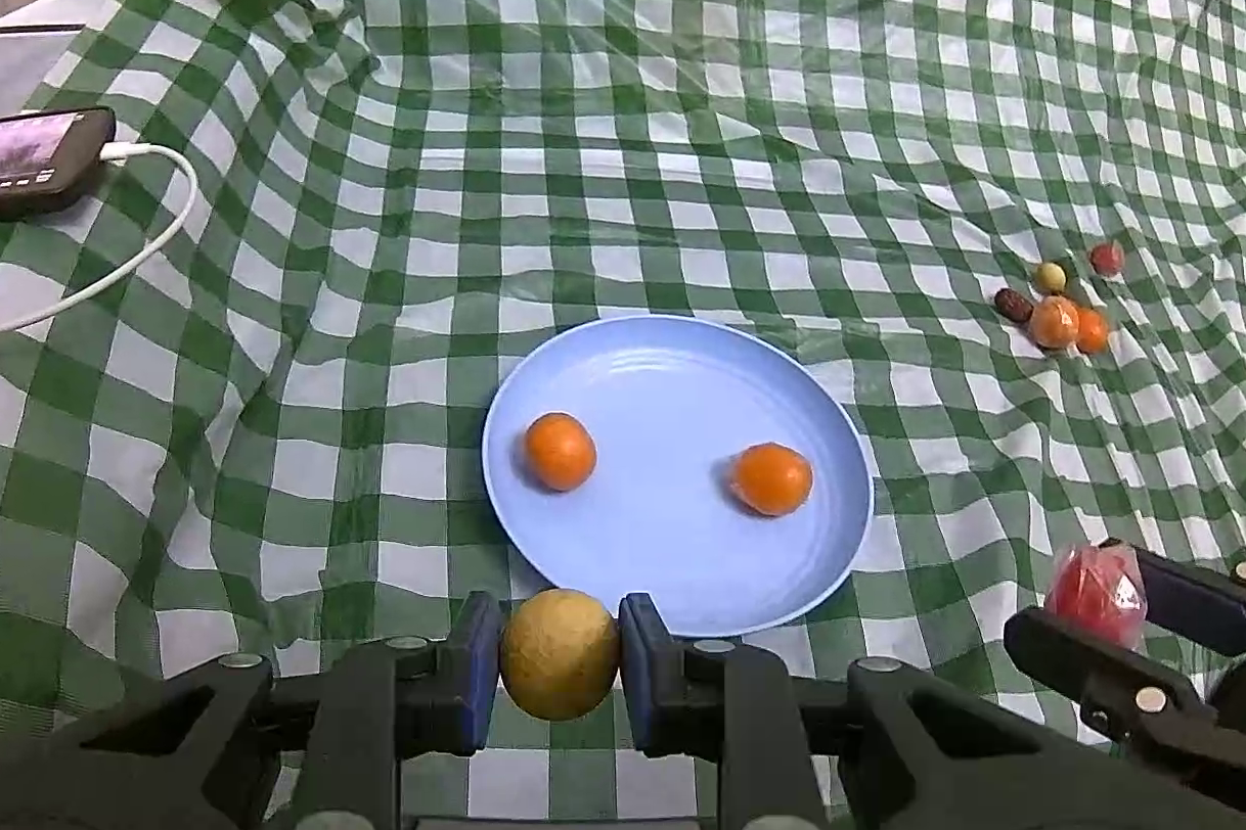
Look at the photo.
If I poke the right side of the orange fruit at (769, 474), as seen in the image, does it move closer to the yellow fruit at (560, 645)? Yes
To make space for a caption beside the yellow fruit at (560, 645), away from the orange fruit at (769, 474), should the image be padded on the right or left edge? Left
